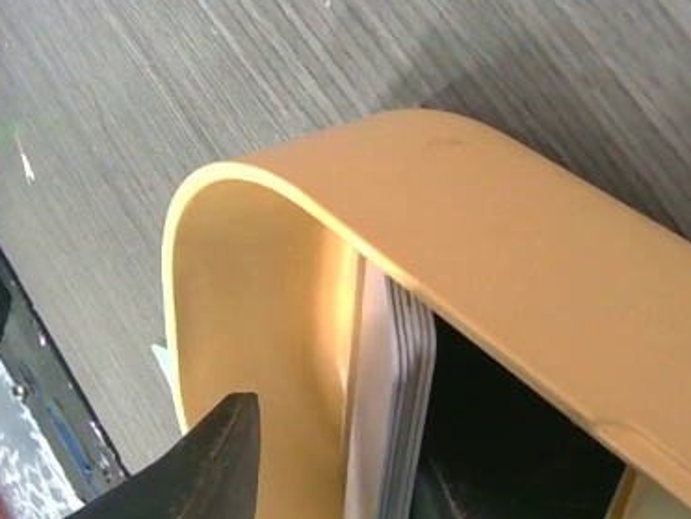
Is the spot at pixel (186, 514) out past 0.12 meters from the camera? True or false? False
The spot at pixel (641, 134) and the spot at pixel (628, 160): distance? Roughly 0.004 meters
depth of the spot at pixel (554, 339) Roughly 0.084 meters
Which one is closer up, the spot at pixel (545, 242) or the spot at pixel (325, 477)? The spot at pixel (545, 242)
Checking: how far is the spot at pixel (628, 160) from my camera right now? Roughly 0.114 meters
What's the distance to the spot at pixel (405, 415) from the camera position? Roughly 0.108 meters
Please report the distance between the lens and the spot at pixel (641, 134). Roughly 0.111 meters
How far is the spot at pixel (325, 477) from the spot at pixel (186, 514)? Roughly 0.093 meters
